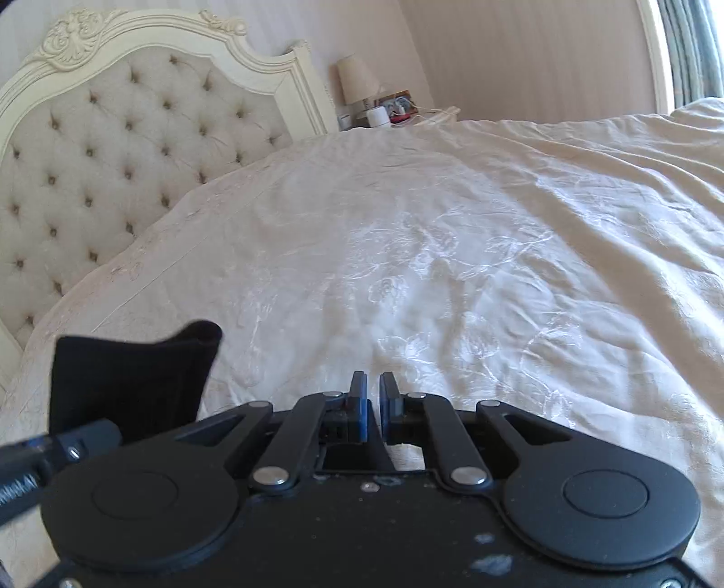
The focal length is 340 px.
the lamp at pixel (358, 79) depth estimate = 141 centimeters
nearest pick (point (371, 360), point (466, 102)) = Point (371, 360)
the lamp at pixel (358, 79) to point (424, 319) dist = 151 centimeters
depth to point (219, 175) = 111 centimeters
